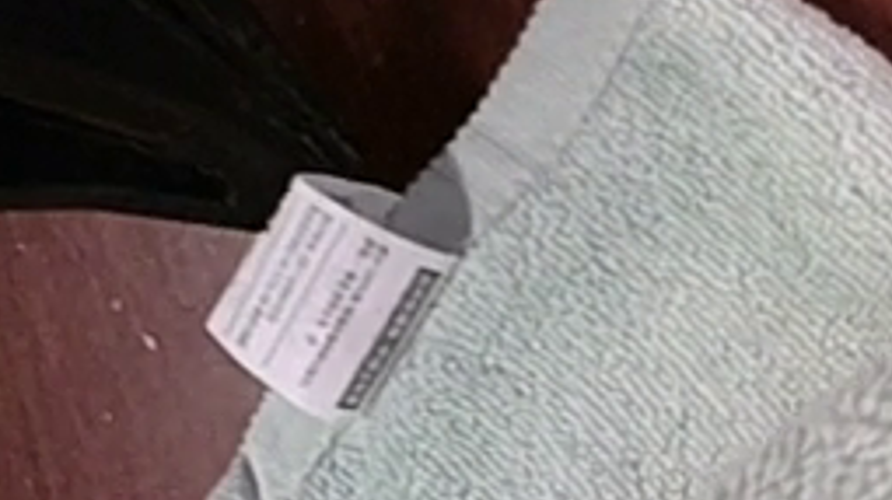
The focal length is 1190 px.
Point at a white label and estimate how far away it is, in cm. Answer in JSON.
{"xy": [327, 298], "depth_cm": 16.2}
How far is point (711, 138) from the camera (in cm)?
14.9
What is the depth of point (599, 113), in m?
0.157
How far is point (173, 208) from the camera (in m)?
0.166
